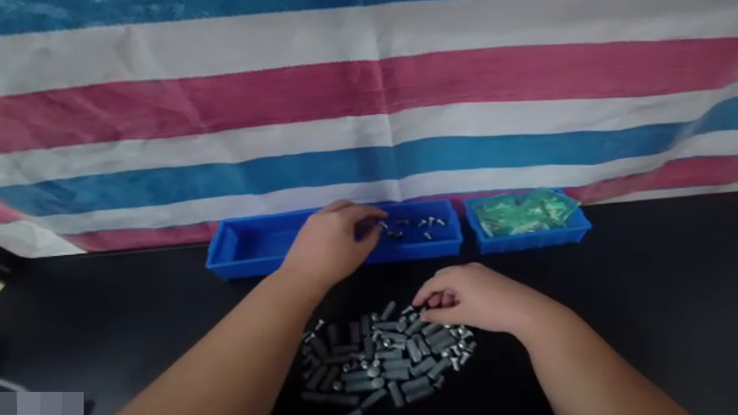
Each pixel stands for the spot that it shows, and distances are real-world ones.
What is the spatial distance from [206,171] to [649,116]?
515 mm

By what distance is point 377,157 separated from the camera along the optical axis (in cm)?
45.2

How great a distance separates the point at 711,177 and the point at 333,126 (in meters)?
0.612

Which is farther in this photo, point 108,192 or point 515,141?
point 108,192

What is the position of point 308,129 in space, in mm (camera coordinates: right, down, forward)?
(-62, -109, 401)

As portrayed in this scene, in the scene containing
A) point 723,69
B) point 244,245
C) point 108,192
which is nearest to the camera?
point 723,69

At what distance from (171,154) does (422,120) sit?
0.266m

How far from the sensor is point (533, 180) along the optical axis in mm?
493

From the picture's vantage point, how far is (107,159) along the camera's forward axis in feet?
1.400

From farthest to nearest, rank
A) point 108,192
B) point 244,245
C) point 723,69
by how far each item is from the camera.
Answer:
point 244,245 > point 108,192 > point 723,69

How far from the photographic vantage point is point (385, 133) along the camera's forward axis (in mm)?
409

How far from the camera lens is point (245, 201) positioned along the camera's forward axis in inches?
20.43

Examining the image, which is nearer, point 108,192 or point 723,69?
point 723,69

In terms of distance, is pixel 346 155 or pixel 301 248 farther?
pixel 346 155

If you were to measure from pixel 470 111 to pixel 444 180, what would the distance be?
0.141 metres

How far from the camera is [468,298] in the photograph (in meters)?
0.380

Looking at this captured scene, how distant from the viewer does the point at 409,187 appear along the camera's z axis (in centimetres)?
51.0

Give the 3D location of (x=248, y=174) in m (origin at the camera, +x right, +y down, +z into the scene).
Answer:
(-0.139, -0.053, 0.468)

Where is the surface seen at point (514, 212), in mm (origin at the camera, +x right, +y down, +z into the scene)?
(188, 9, 472)

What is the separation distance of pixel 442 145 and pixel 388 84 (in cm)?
12.5

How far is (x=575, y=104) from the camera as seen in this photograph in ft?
1.224

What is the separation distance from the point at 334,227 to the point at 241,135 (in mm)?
157

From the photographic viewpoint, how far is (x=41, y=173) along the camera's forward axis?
1.447 ft
